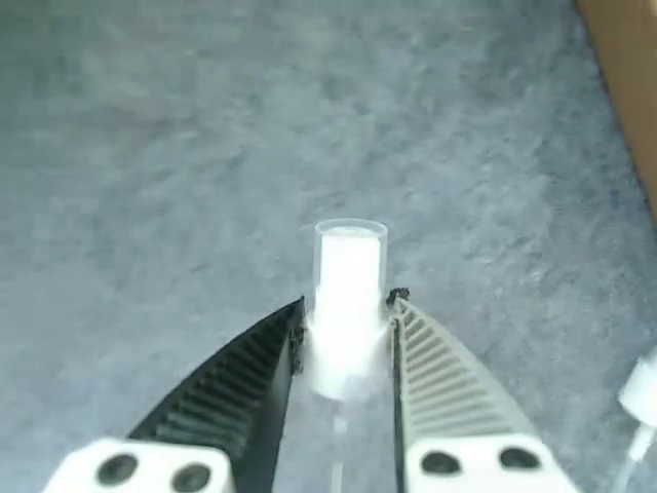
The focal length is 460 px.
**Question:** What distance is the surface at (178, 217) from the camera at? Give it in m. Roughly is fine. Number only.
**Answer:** 0.18

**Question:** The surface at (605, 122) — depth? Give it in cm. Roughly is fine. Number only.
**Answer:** 14

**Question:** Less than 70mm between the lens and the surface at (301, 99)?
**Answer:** No.

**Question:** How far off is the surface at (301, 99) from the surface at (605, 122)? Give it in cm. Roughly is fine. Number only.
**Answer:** 10

